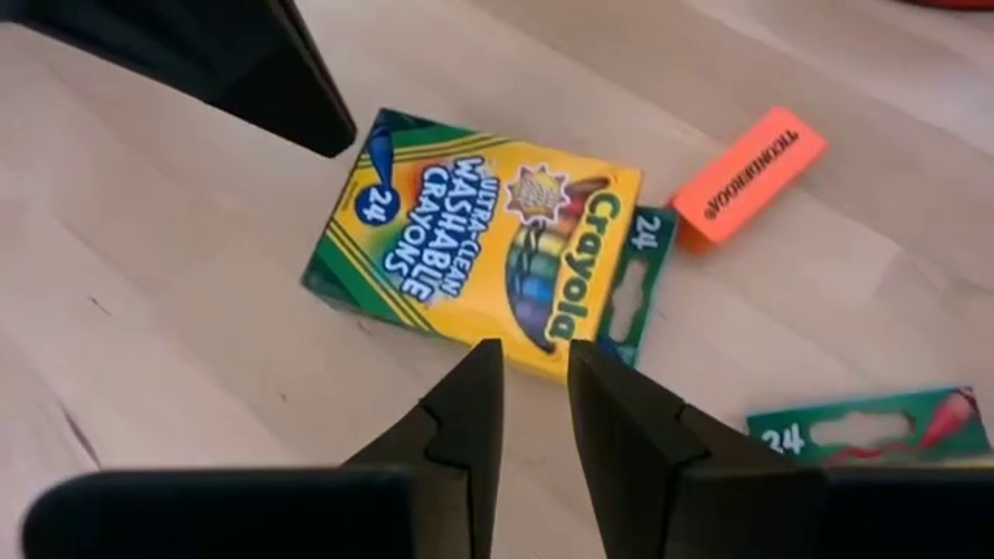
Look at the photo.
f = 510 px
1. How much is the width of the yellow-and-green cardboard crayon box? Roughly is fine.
10 cm or so.
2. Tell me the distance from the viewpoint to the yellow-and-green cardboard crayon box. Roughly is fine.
16 cm from the camera.
